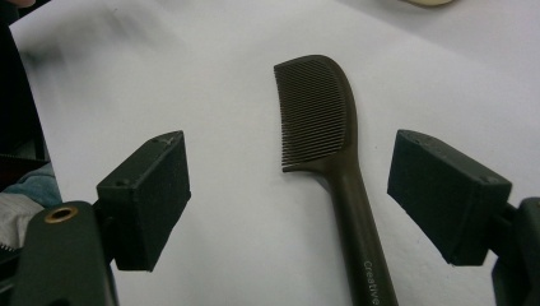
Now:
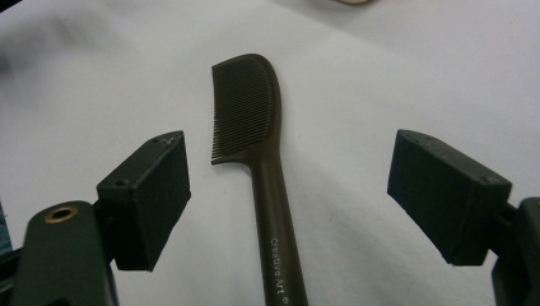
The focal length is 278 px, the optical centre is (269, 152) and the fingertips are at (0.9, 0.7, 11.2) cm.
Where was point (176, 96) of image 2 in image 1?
[236, 95]
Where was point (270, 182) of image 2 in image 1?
[355, 198]
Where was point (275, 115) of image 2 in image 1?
[352, 123]
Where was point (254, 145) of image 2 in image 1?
[329, 155]
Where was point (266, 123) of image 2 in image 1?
[342, 131]
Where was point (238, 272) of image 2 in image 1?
[316, 290]
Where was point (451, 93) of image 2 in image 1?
out of view
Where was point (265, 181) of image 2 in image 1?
[349, 197]
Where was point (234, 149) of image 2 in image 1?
[308, 157]
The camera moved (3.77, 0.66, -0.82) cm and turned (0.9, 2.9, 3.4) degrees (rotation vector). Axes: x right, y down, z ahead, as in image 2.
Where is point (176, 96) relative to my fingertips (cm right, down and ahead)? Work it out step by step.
Match in image 1: (236, 95)
Lens distortion: small
With the camera's turn undone = (236, 95) rotated by (-0.9, -2.9, -3.4) degrees = (219, 102)
Disparity in x = 219 - 176 = 43 px
Pixels from centre = 219 - 269 = -50 px
Depth = (focal length * move right - pixels from centre * move ahead) / disparity = (278 * 3.77 - (-50) * (-0.82)) / 43 = (1048.06 - 41) / 43 = 1007.06 / 43 = 23.4 cm
Right of the camera = (x - centre x) * depth / focal length = (176 - 269) * 23.4 / 278 = -7.8 cm
Down from the camera = (y - centre y) * depth / focal length = (96 - 152) * 23.4 / 278 = -4.7 cm
From the fingertips = (right, down, depth) - fingertips = (-7.8, -4.7, 23.4) - (0.9, 0.7, 11.2) = (-8.7, -5.4, 12.2) cm
Is that point where the fingertips would close? no
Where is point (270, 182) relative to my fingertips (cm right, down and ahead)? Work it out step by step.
Match in image 1: (355, 198)
Lens distortion: small
With the camera's turn undone = (355, 198) rotated by (-0.9, -2.9, -3.4) degrees = (343, 197)
Disparity in x = 343 - 270 = 73 px
Pixels from centre = 343 - 269 = 74 px
Depth = (focal length * move right - pixels from centre * move ahead) / disparity = (278 * 3.77 - 74 * (-0.82)) / 73 = (1048.06 - (-60.68)) / 73 = 1108.74 / 73 = 15.2 cm
Right of the camera = (x - centre x) * depth / focal length = (270 - 269) * 15.2 / 278 = 0.1 cm
Down from the camera = (y - centre y) * depth / focal length = (182 - 152) * 15.2 / 278 = 1.6 cm
From the fingertips = (right, down, depth) - fingertips = (0.1, 1.6, 15.2) - (0.9, 0.7, 11.2) = (-0.8, 0.9, 4.0) cm
Is that point where the fingertips would close? no
